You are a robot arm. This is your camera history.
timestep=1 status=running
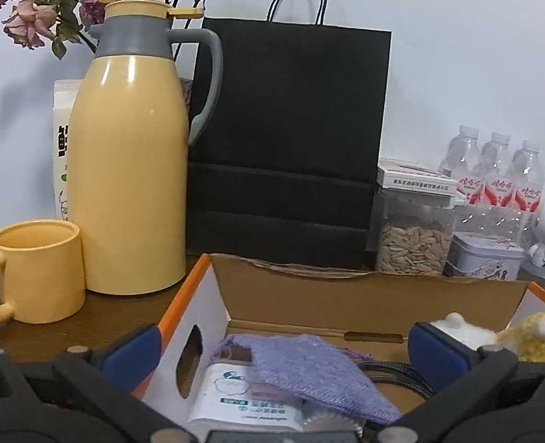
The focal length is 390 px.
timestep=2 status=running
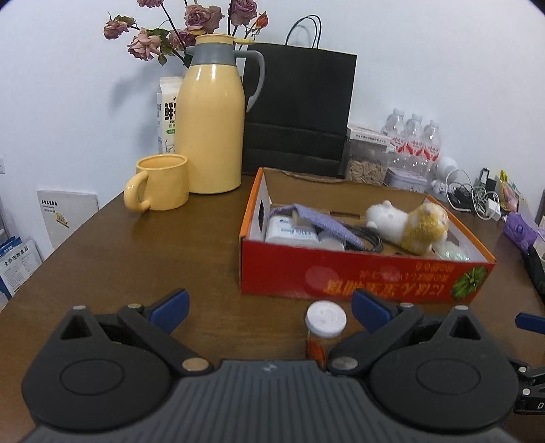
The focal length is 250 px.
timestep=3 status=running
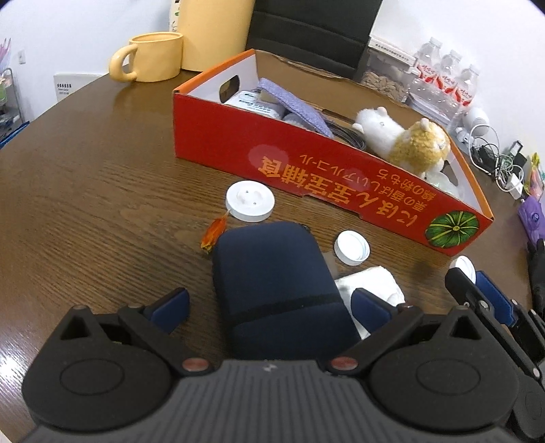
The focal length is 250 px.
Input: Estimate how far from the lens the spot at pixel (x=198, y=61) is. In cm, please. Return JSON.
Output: {"answer_cm": 36.9}
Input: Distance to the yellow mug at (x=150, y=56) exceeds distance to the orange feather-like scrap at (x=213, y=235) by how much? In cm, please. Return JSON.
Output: {"answer_cm": 12.3}
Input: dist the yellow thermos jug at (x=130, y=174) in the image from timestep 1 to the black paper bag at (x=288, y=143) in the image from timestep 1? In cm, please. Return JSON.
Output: {"answer_cm": 21.0}
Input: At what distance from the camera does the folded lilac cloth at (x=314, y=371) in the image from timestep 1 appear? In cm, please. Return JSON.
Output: {"answer_cm": 20.7}
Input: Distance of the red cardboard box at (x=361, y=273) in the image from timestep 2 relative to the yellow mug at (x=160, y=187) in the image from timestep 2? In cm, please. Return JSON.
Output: {"answer_cm": 32.6}
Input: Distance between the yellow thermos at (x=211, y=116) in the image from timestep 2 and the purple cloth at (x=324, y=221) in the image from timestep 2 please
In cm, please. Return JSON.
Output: {"answer_cm": 27.6}
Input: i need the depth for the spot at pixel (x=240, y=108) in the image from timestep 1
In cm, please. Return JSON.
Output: {"answer_cm": 48.5}
